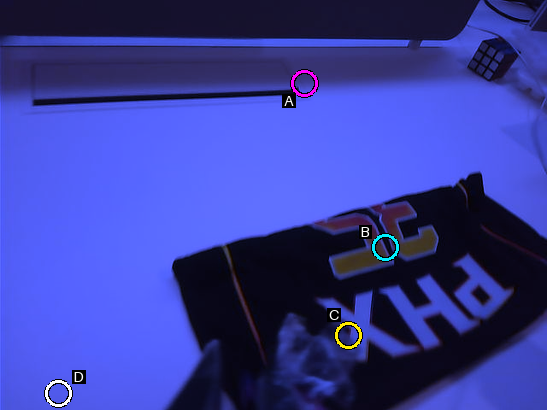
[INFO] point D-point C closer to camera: point D
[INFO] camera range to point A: 643 mm
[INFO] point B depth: 431 mm
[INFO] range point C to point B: 113 mm
